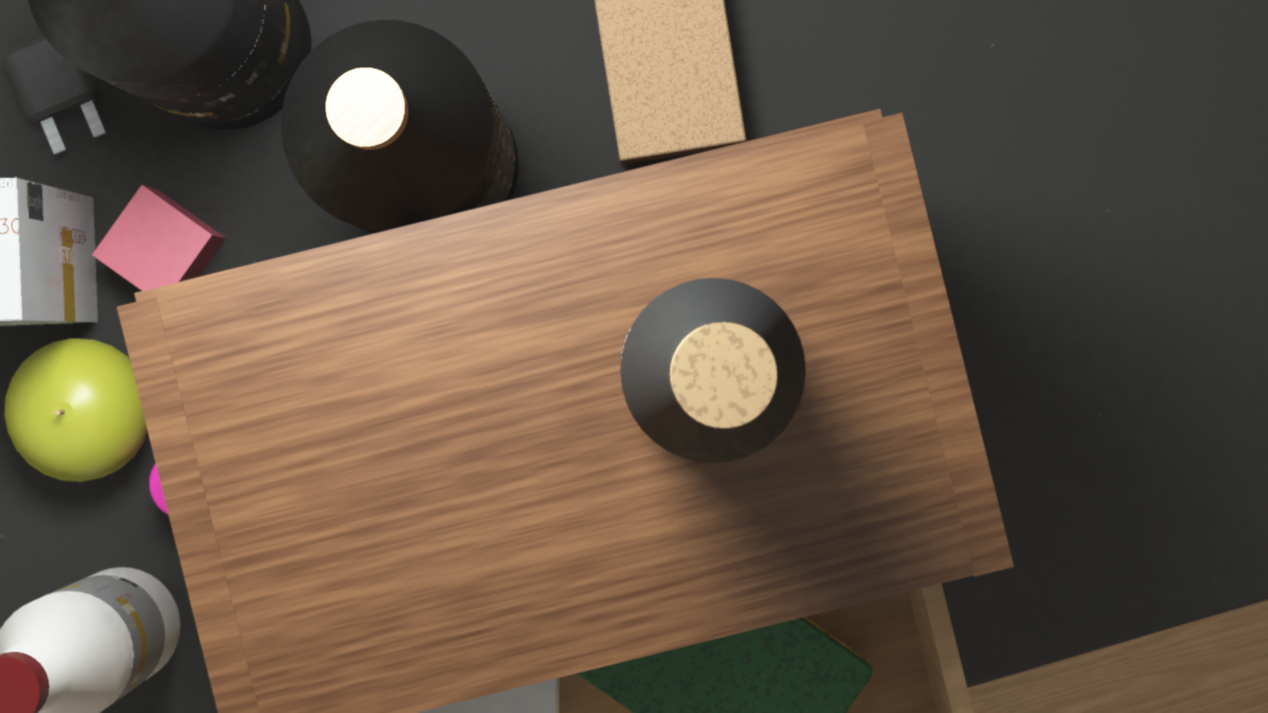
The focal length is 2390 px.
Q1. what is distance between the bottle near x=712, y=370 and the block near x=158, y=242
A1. approx. 22.5 inches

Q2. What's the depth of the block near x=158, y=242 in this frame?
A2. approx. 46.6 inches

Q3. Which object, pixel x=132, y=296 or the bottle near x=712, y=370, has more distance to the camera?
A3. pixel x=132, y=296

